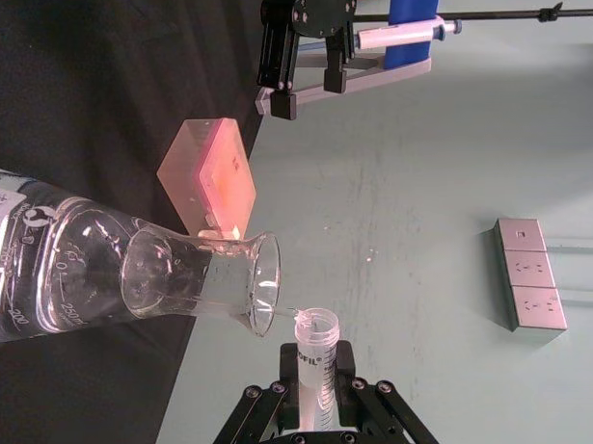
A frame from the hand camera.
What's the camera's distance to the test tube at column 315, row 348 (cm)? Round it. Tell me briefly. Looks like 14 cm.
What's the camera's distance to the spot at pixel column 533, row 149 (cm)? Round it. Tell me briefly. Looks like 100 cm.
What's the camera's distance to the spot at pixel column 440, row 396 (cm)? Round it. Tell me briefly. Looks like 68 cm.
What's the camera's distance to the spot at pixel column 261, row 155 (cm)? Round it. Tell me briefly. Looks like 108 cm.
What's the camera's distance to the spot at pixel column 365, row 328 (cm)? Round it. Tell me briefly. Looks like 77 cm.
What's the camera's distance to the spot at pixel column 405, row 281 (cm)? Round it. Tell me briefly. Looks like 81 cm.
What distance separates the spot at pixel column 418, row 273 from the camera (cm)? Round it. Tell me briefly. It's 82 cm away.
